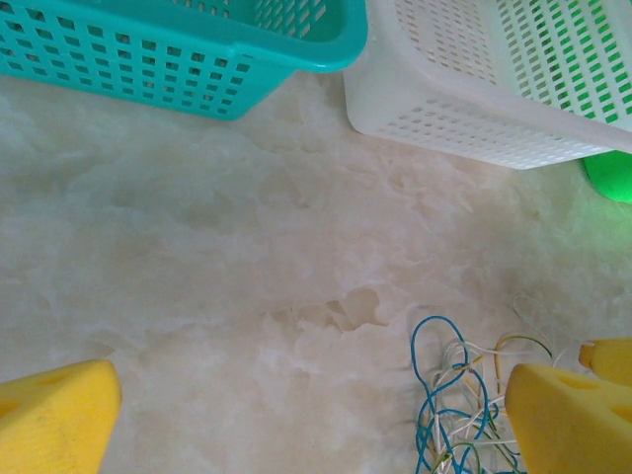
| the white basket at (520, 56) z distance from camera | 0.387 metres |
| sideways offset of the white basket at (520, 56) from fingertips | 0.210 metres right |
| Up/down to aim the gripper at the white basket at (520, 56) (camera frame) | up |
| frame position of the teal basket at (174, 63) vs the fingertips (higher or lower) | higher |
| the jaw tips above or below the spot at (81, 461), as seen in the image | above |
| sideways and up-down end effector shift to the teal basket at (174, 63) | 0.068 metres left / 0.067 metres up |
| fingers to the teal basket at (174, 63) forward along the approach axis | 0.139 metres |
